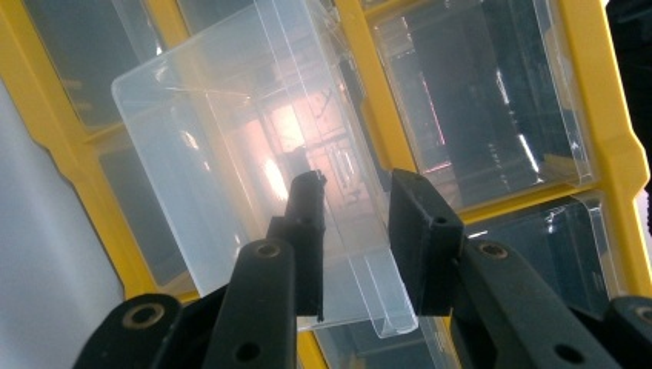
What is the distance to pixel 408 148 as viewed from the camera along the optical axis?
18.0 cm

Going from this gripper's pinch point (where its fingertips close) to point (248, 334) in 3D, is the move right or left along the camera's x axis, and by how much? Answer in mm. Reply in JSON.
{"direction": "left", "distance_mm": 21}

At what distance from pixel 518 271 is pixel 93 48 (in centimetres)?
24.6

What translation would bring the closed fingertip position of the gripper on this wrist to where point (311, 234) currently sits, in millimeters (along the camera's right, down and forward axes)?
(-12, 5, -35)

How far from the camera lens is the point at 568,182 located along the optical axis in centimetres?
17.4

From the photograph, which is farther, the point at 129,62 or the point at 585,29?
the point at 129,62

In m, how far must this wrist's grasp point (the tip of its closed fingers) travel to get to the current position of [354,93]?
0.087

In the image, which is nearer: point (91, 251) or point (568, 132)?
point (568, 132)

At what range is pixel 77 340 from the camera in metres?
0.197

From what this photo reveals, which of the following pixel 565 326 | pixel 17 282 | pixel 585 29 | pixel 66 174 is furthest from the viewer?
pixel 66 174

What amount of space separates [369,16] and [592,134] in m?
0.124

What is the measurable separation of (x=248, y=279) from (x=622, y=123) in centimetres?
18.7

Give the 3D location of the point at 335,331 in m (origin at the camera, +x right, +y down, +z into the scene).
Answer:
(0.008, 0.114, 0.259)

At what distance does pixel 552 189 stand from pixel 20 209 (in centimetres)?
29.6

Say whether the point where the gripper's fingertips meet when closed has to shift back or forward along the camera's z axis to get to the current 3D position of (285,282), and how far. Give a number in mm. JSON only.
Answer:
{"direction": "back", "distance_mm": 50}

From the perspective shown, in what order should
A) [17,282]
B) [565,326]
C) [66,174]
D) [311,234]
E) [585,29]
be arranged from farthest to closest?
[66,174]
[17,282]
[585,29]
[311,234]
[565,326]

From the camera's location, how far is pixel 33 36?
20.2 cm

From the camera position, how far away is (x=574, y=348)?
0.047 meters

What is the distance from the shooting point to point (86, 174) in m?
0.210

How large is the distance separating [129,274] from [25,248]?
2.27 inches

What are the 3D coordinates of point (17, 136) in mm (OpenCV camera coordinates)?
(-186, -29, 201)

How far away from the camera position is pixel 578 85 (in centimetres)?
15.9

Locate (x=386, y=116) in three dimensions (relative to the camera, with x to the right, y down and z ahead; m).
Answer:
(0.032, -0.036, 0.177)

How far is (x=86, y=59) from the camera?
204mm

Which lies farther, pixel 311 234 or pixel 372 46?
pixel 372 46

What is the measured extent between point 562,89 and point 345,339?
22.6 centimetres

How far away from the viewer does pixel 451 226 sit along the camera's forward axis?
73mm
